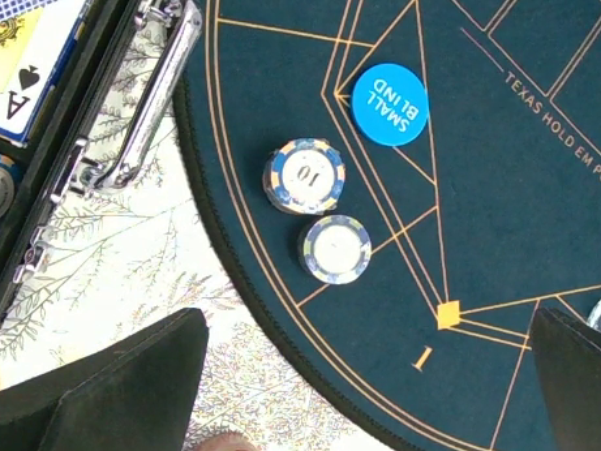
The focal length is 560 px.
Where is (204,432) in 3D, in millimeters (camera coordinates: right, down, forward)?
(-54, 119, 329)

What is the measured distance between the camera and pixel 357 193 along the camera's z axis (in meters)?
0.34

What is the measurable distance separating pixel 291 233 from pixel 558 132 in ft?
0.66

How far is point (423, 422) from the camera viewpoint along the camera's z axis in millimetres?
351

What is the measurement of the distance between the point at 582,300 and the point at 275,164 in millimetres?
244

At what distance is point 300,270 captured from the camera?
336 millimetres

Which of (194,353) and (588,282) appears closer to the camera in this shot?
(194,353)

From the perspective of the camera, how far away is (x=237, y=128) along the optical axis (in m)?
0.33

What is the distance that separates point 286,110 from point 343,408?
18.4cm

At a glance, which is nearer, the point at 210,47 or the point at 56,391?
the point at 56,391

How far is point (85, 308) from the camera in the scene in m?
0.32

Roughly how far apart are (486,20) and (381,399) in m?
0.26

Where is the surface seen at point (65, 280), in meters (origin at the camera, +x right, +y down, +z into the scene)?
(-0.123, 0.030, 0.315)

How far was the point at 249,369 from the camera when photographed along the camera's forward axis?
1.098ft

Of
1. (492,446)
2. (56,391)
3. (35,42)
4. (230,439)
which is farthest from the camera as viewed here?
(492,446)

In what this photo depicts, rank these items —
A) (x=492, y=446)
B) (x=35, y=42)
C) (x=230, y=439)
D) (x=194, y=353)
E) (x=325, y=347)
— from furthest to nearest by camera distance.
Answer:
(x=492, y=446)
(x=325, y=347)
(x=230, y=439)
(x=35, y=42)
(x=194, y=353)

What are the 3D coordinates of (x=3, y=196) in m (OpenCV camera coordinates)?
(-0.141, -0.014, 0.290)

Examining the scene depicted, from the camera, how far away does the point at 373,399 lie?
34.5 cm

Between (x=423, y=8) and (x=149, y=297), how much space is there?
0.792 ft

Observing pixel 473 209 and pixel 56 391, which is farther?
pixel 473 209

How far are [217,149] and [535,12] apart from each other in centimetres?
23.5

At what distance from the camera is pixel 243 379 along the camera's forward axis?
0.33 m

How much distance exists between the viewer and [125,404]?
10.3cm
